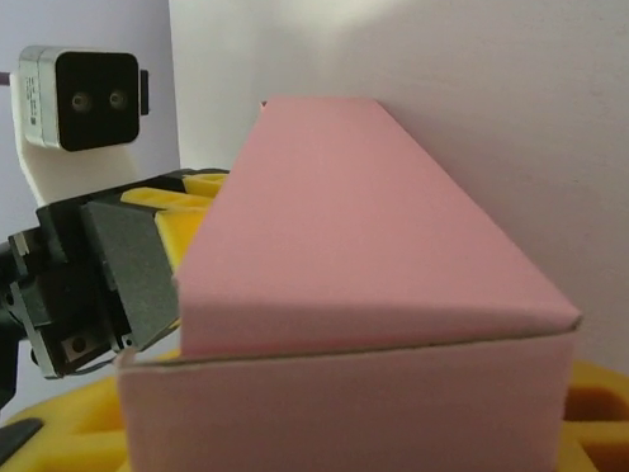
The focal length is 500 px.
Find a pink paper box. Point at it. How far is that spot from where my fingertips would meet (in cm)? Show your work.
Where the fingertips would meet: at (357, 361), depth ≈ 9.4 cm
Pink paper box: at (370, 333), depth ≈ 4.9 cm
Ahead = object depth - fingertip depth = 4.9 - 9.4 = -4.5 cm
Right of the fingertips ≈ 0.1 cm
Down from the fingertips ≈ -2.0 cm
Distance = √(ahead² + right² + down²) = √((-4.5)² + 0.1² + (-2.0)²) = 4.9 cm
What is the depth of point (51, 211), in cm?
17.6
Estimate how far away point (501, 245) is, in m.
0.063
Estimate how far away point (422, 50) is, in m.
0.152
